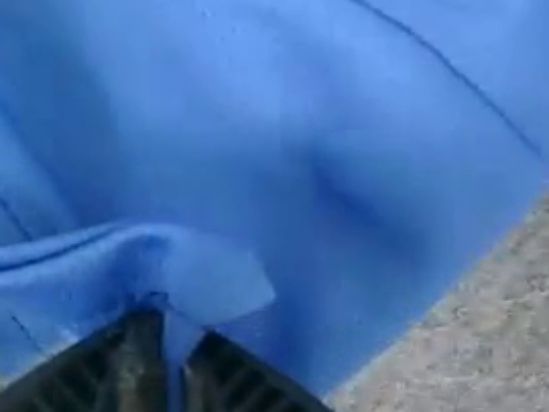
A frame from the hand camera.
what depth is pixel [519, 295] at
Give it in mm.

Its depth is about 227 mm.

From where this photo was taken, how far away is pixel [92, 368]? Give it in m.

I'd say 0.121 m.

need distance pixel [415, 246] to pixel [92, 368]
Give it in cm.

I get 9.1 cm.

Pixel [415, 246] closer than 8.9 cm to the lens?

no

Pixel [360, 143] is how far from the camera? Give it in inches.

It's about 7.3 in away.

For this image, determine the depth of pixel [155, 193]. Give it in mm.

About 187 mm from the camera.

